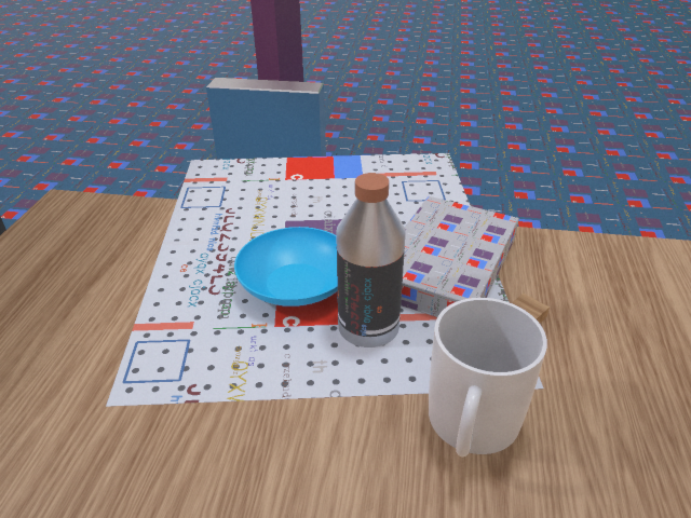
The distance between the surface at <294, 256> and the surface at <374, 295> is 17.8 cm.
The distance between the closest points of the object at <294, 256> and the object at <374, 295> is 0.8 cm.
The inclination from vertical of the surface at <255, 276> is 58 degrees.
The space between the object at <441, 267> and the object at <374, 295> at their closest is 1.1 cm.
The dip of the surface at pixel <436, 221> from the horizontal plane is 0 degrees.
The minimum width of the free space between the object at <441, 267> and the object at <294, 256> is 1.9 cm.
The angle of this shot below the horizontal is 37 degrees.
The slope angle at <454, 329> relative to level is 90 degrees.
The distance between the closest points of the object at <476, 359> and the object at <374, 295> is 7.1 cm.
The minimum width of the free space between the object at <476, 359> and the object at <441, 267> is 6.9 cm.
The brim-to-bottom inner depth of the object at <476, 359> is 9.5 cm.
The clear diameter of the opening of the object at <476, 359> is 8.1 cm.
